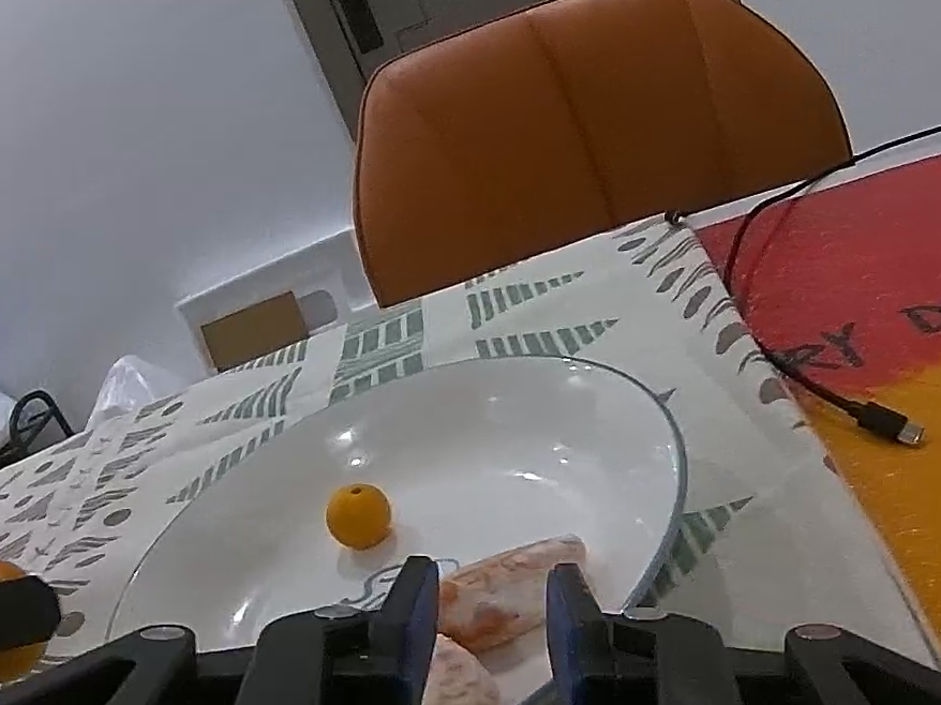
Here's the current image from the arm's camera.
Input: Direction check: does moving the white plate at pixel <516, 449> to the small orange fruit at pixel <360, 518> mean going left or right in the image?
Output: left
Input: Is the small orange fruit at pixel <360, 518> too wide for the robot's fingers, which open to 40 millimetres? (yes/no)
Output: no
